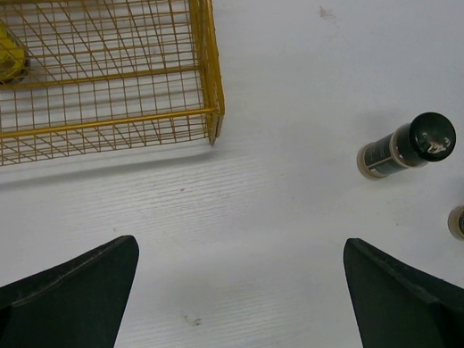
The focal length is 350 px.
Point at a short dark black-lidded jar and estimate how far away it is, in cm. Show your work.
Pixel: (422, 141)
Edge pixels: (399, 128), (412, 167)
Size in pixels = √((412 − 399)² + (167 − 128)²) = 41 px
True size ≈ 3.5 cm
Distance = focal length × true size / size in pixels = 350 × 3.5 / 41 = 29.9 cm
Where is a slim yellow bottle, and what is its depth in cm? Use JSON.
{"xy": [0, 61], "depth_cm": 26.3}
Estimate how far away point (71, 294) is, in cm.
9.7
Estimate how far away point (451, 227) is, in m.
0.378
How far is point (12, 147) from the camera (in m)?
0.322
